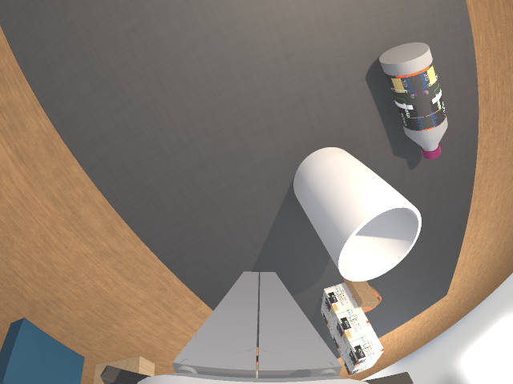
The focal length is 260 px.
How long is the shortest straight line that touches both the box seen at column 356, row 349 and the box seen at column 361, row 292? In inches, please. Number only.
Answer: 0.4
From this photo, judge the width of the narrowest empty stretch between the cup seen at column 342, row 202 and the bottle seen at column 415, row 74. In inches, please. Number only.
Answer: 3.0
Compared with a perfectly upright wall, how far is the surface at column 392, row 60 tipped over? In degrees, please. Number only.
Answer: 0
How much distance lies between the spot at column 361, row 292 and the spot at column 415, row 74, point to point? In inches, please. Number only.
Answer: 14.4
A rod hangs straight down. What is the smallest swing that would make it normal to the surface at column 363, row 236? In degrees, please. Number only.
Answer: 90
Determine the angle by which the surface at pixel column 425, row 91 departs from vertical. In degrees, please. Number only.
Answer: 70
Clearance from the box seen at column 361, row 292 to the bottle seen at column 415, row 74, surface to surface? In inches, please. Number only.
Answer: 10.1
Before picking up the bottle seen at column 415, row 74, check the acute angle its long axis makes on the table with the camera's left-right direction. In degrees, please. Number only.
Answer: 56
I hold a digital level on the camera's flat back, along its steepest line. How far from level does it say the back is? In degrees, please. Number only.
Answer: 32
